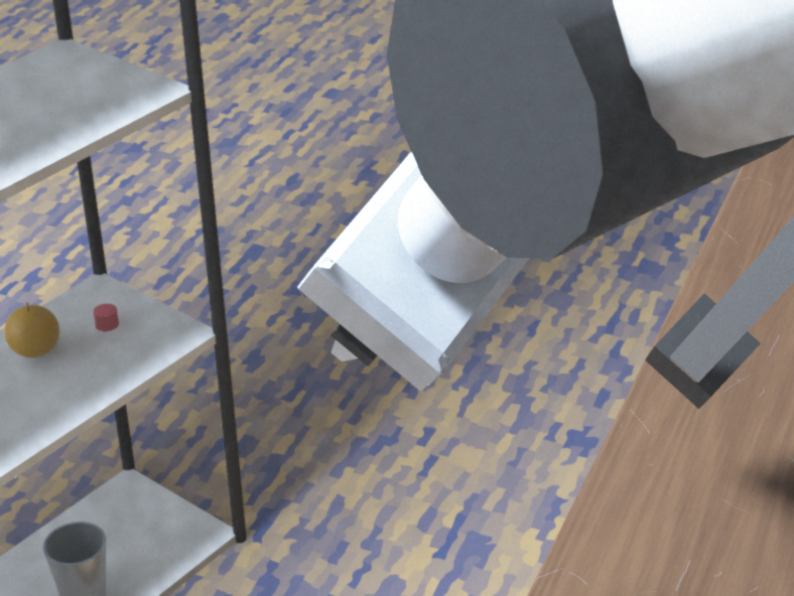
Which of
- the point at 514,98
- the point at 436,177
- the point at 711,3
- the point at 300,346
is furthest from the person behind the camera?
the point at 300,346

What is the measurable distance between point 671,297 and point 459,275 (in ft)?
6.206

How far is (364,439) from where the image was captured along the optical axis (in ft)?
7.046

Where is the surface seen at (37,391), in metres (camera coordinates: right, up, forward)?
(-0.389, -0.101, 1.725)

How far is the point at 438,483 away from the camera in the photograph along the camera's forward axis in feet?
6.799

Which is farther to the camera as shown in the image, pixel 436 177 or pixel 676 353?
pixel 676 353

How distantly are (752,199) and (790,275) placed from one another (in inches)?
13.75

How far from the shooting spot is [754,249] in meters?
0.991

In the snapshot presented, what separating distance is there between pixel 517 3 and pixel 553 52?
16 mm

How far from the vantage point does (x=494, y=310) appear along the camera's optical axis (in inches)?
94.10

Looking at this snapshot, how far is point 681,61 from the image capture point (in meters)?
0.398

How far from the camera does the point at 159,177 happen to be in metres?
2.731

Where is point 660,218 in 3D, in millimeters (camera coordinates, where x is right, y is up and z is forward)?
(429, 130, 2597)

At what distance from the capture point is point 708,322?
28.64 inches

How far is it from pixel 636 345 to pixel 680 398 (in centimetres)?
145.5

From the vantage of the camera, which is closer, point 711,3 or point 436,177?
point 711,3

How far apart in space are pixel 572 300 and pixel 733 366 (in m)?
1.664

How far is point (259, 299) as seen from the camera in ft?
7.952

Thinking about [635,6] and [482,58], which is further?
[482,58]

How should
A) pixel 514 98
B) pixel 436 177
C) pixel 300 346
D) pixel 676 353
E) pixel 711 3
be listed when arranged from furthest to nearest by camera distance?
1. pixel 300 346
2. pixel 676 353
3. pixel 436 177
4. pixel 514 98
5. pixel 711 3

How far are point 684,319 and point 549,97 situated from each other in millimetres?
356

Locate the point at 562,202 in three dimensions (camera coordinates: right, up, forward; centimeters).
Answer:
(4.4, 2.6, 42.9)

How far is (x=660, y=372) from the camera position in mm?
780
